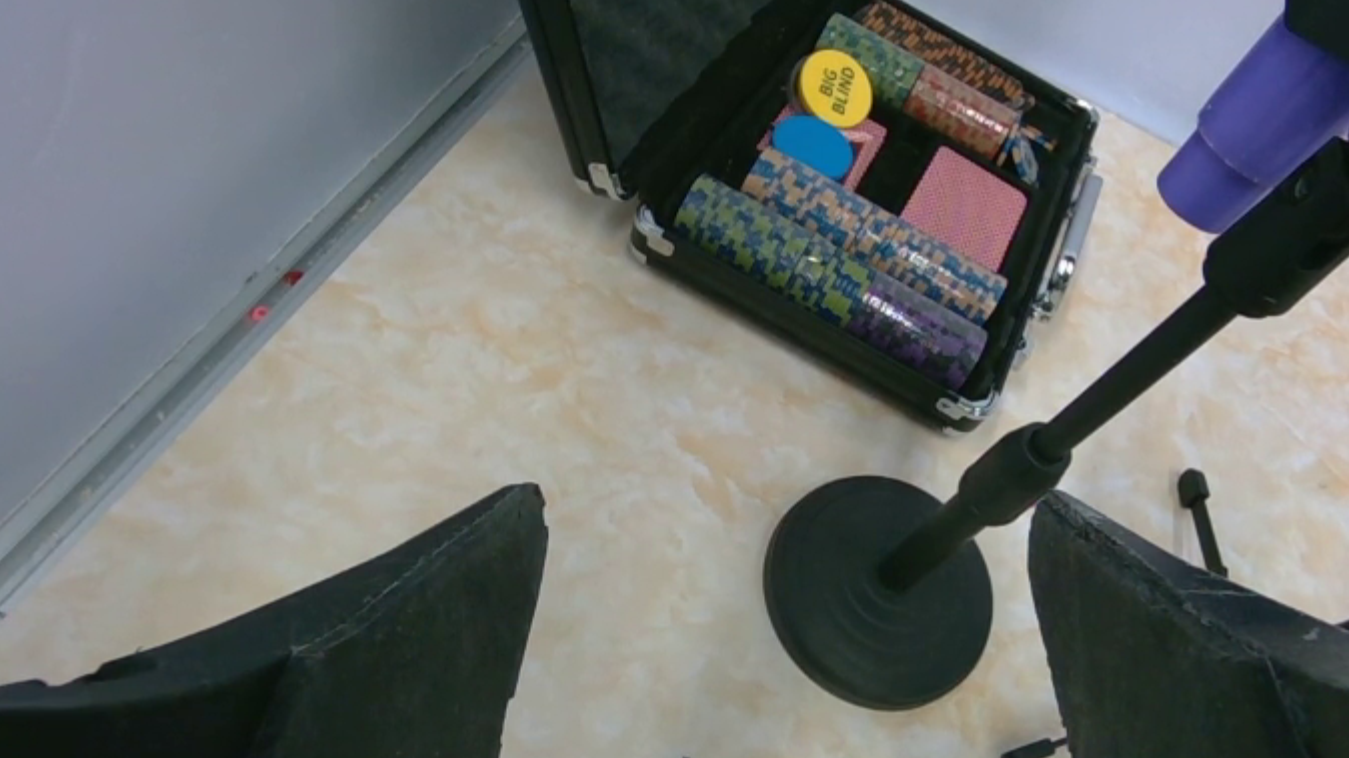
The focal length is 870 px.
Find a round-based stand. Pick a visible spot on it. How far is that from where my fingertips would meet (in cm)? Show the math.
Where the fingertips would meet: at (778, 512), depth ≈ 14.9 cm
Round-based stand: at (885, 645), depth ≈ 38.0 cm
Ahead = object depth - fingertip depth = 38.0 - 14.9 = 23.1 cm
Right of the fingertips ≈ 4.7 cm
Down from the fingertips ≈ 8.8 cm
Distance = √(ahead² + right² + down²) = √(23.1² + 4.7² + 8.8²) = 25.2 cm
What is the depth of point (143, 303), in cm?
37.1
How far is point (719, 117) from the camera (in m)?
0.49
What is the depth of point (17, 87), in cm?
28.0
